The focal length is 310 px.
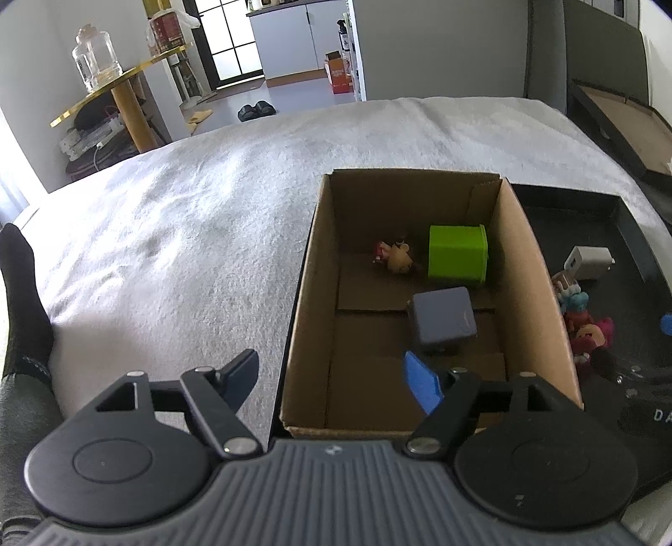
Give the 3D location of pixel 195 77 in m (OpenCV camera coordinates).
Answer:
(-1.347, -1.998, 2.408)

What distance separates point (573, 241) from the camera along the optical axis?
276 mm

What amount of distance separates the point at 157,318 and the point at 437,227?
11.56 inches

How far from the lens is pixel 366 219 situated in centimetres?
26.3

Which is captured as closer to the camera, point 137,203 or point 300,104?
point 137,203

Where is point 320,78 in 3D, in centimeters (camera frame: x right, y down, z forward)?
(-9.7, -167.4, 221.3)

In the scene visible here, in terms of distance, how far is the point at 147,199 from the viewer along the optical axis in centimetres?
49.8

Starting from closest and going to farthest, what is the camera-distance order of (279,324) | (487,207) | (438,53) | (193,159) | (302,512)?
(302,512), (487,207), (279,324), (193,159), (438,53)

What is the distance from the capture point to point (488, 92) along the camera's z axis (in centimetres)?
128.2

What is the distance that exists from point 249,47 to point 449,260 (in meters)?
3.157

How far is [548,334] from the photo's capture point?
0.147m

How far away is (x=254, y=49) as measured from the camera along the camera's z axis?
7.642 feet

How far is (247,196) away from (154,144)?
77.0cm

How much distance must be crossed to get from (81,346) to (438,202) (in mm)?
435

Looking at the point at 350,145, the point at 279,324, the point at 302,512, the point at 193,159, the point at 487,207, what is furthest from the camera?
the point at 193,159

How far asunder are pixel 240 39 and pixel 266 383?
3210 mm

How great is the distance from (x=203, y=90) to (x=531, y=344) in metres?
3.365

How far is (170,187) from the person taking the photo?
0.510 metres

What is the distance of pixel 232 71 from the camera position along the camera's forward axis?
8.220ft

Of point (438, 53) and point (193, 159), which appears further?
point (438, 53)

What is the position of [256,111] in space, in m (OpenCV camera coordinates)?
(-0.488, -1.092, 1.782)

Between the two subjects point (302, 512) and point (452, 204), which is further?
point (452, 204)

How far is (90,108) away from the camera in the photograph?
105.9 centimetres
